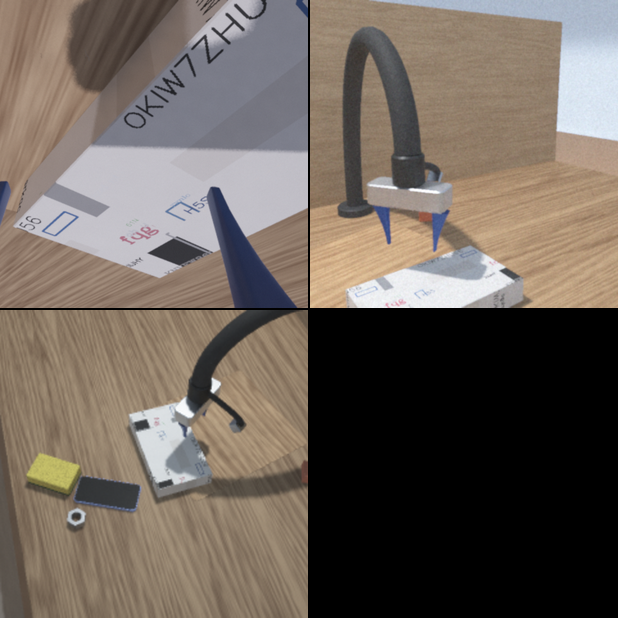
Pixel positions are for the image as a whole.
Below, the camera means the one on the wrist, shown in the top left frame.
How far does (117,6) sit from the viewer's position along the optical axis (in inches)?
5.66

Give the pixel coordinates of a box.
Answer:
(220, 123)

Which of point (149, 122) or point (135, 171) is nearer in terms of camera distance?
point (149, 122)

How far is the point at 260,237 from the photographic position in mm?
313

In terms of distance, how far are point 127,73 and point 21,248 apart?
9.46 inches

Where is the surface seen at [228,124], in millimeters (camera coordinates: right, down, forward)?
(34, -14, 148)

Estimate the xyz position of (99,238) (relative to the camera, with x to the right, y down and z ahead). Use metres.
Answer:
(-0.040, 0.061, 0.216)

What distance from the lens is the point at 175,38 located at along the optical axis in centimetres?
12.9

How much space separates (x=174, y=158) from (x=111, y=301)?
0.337 m

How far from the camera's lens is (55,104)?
179 mm

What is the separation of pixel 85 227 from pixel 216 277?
0.762 feet

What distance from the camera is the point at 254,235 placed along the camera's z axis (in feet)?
1.015

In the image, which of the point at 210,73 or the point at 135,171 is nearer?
the point at 210,73

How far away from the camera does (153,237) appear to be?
219 mm

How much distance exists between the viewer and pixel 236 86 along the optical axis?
134 millimetres

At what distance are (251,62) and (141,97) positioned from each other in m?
0.045

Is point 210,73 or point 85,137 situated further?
point 85,137

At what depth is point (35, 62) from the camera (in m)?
0.158
